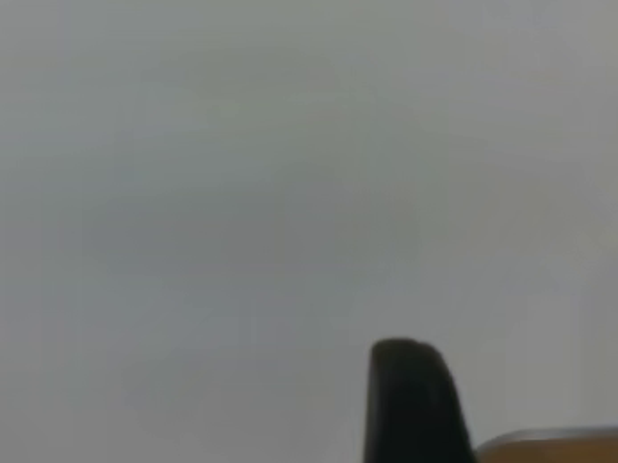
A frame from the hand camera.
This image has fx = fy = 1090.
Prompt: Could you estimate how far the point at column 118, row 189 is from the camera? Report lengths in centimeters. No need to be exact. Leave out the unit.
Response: 49

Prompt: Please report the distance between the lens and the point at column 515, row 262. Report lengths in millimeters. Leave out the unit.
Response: 492

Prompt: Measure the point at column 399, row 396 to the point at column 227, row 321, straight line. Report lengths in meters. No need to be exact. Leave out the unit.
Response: 0.36

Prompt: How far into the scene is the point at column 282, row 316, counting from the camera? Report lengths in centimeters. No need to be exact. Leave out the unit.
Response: 48

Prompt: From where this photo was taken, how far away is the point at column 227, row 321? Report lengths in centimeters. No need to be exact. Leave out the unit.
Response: 47

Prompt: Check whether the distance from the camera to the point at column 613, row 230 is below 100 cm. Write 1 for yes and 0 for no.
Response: 1

